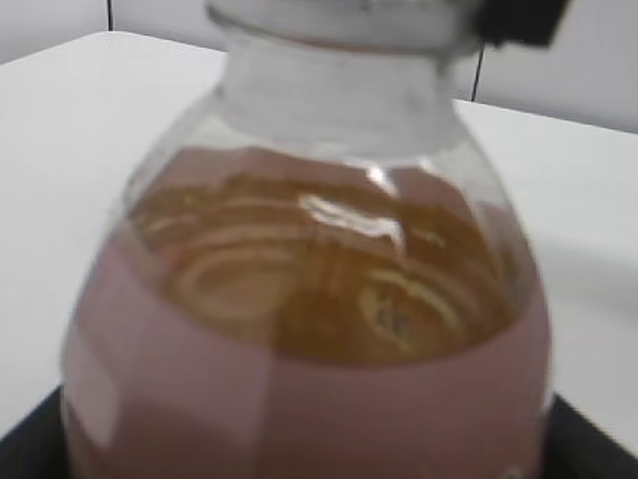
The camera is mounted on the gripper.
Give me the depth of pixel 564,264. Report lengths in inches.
~15.3 in.
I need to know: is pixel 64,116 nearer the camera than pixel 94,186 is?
No.
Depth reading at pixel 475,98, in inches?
~24.0 in.
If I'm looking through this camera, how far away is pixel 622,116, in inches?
~22.8 in.
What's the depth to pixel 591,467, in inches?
~3.2 in.
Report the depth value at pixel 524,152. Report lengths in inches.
~20.2 in.
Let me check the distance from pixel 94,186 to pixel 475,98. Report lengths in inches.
~13.1 in.
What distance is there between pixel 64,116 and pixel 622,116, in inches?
~16.5 in.
